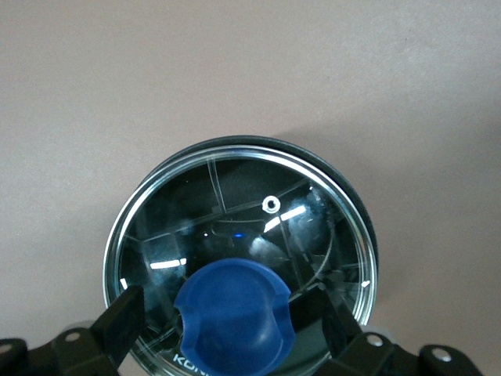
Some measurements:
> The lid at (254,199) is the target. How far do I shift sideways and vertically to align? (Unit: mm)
11 mm to the right / 54 mm up
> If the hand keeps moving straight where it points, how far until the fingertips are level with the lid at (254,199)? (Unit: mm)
about 38 mm
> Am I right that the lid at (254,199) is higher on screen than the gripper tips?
yes
